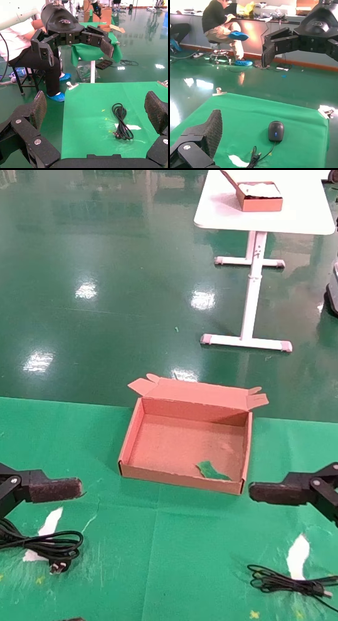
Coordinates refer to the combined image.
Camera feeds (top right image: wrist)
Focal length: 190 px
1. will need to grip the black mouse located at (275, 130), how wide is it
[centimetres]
approx. 5.9 centimetres
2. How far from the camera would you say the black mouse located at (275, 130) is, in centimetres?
approx. 69.0 centimetres
